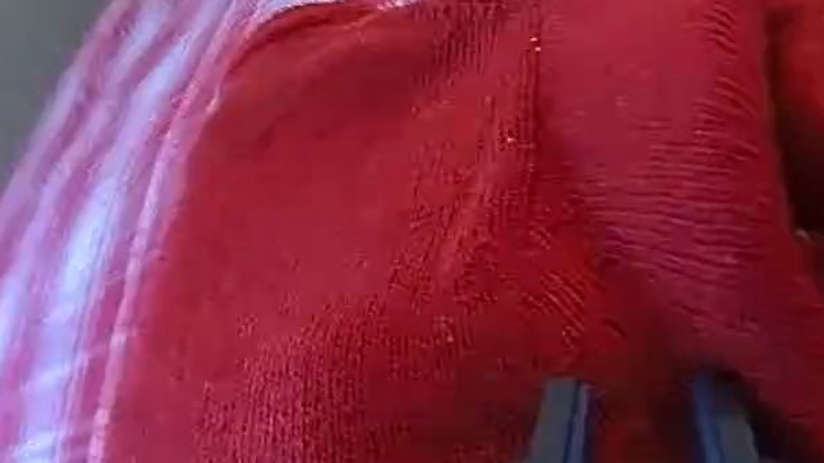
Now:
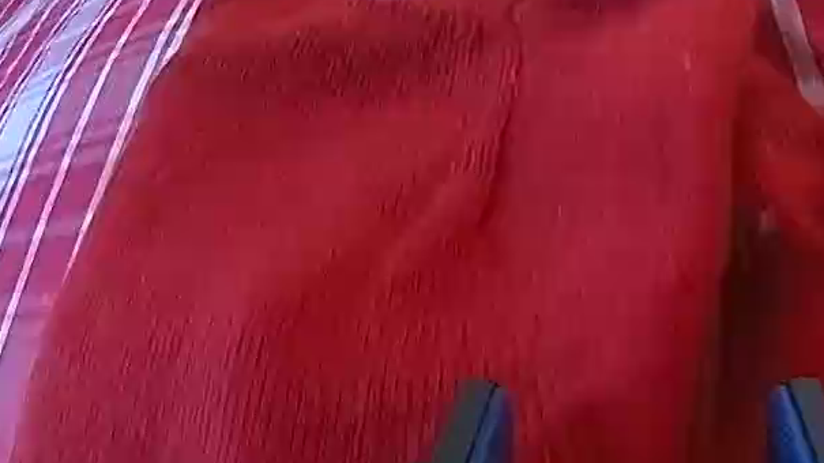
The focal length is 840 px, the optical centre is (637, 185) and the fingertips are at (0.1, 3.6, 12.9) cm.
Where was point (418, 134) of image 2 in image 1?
[453, 125]
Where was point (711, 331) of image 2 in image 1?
[800, 263]
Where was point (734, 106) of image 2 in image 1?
[767, 12]
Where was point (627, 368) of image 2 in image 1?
[716, 318]
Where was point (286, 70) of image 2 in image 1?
[315, 101]
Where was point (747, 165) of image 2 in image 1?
[795, 82]
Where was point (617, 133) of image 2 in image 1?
[650, 67]
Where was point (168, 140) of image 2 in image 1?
[212, 200]
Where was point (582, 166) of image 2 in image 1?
[621, 111]
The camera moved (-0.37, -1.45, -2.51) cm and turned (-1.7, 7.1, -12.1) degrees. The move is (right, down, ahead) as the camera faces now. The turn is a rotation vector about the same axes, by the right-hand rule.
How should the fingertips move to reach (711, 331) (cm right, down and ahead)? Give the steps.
Match in image 1: (800, 263)
Lens distortion: small
With the camera's turn undone = (800, 263) rotated by (1.7, -7.1, 12.1) degrees = (678, 258)
Disparity in y = 258 - 331 = -73 px
Pixels from centre = 258 - 185 = 73 px
Depth = (focal length * move down - pixels from centre * move ahead) / disparity = (840 * (-1.45) - 73 * (-2.51)) / (-73) = (-1218 - (-183.23)) / (-73) = -1034.77 / (-73) = 14.2 cm
Right of the camera = (x - centre x) * depth / focal length = (711 - 637) * 14.2 / 840 = 1.3 cm
Down from the camera = (y - centre y) * depth / focal length = (331 - 185) * 14.2 / 840 = 2.5 cm
From the fingertips = (right, down, depth) - fingertips = (1.3, 2.5, 14.2) - (0.1, 3.6, 12.9) = (1.2, -1.1, 1.3) cm
Would the fingertips close on that exact spot? no
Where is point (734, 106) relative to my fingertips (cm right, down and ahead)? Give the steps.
Match in image 1: (767, 12)
Lens distortion: small
With the camera's turn undone = (767, 12) rotated by (1.7, -7.1, 12.1) degrees = (699, 9)
Disparity in y = 9 - 106 = -97 px
Pixels from centre = 9 - 185 = -176 px
Depth = (focal length * move down - pixels from centre * move ahead) / disparity = (840 * (-1.45) - (-176) * (-2.51)) / (-97) = (-1218 - 441.76) / (-97) = -1659.76 / (-97) = 17.1 cm
Right of the camera = (x - centre x) * depth / focal length = (734 - 637) * 17.1 / 840 = 2.0 cm
Down from the camera = (y - centre y) * depth / focal length = (106 - 185) * 17.1 / 840 = -1.6 cm
From the fingertips = (right, down, depth) - fingertips = (2.0, -1.6, 17.1) - (0.1, 3.6, 12.9) = (1.9, -5.2, 4.2) cm
Would the fingertips close on that exact spot? no
